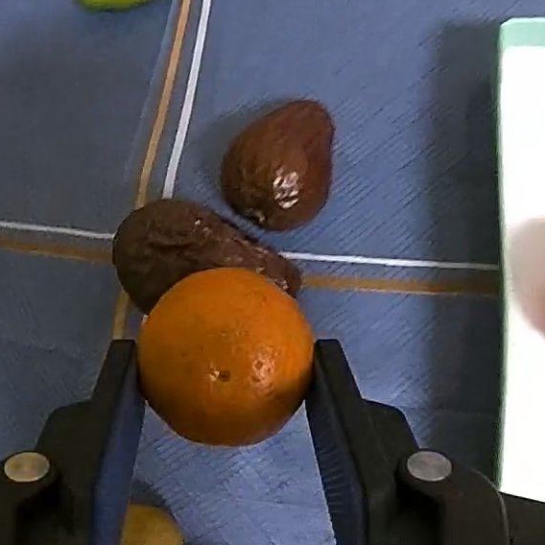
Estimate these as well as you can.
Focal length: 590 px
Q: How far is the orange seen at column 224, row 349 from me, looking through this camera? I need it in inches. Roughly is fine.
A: Approximately 4 inches.
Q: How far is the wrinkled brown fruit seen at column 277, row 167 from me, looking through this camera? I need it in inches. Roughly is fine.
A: Approximately 7 inches.
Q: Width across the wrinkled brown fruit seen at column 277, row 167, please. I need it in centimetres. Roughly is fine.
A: Approximately 3 centimetres.
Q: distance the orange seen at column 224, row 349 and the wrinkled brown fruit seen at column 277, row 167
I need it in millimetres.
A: Approximately 77 millimetres.
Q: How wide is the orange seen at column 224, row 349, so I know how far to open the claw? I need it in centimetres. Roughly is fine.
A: Approximately 3 centimetres.
